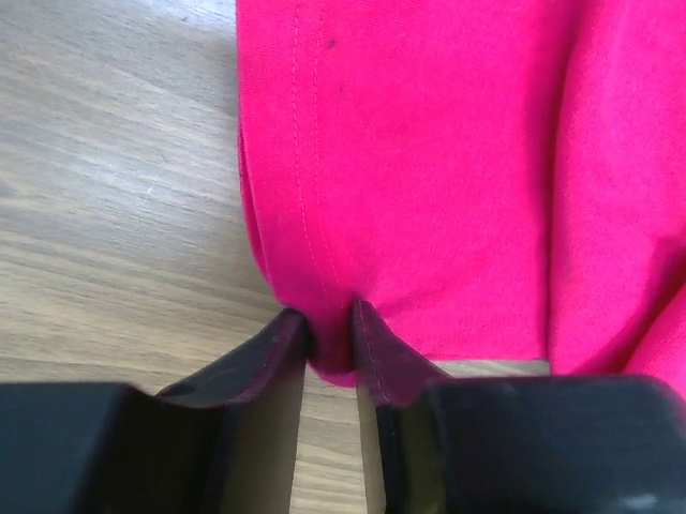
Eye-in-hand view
> Quick one: depth of the spot at pixel (374, 314)?
a) 5.1cm
b) 8.1cm
c) 12.7cm
c
> Has the spot at pixel (332, 364) got more than 29cm of space between it and the camera?
a) Yes
b) No
b
> Next, the distance between the spot at pixel (372, 108) and the spot at pixel (332, 364).
a) 39.6cm
b) 18.3cm
c) 8.5cm
c
> If I'm looking through this camera, how far away is the spot at pixel (578, 106)?
a) 12.6cm
b) 21.1cm
a
> From where this photo was taken, how far away is the spot at pixel (372, 108)?
a) 12.4cm
b) 6.4cm
a
> I want to know how far the spot at pixel (97, 82) is from the camera.
a) 11.4cm
b) 17.7cm
a
> If I'm looking through this camera, how far away is the spot at pixel (43, 215)?
a) 43.5cm
b) 28.9cm
c) 12.8cm
d) 19.2cm
c
> Depth to the spot at pixel (375, 197), please.
a) 8.7cm
b) 5.5cm
c) 13.6cm
c
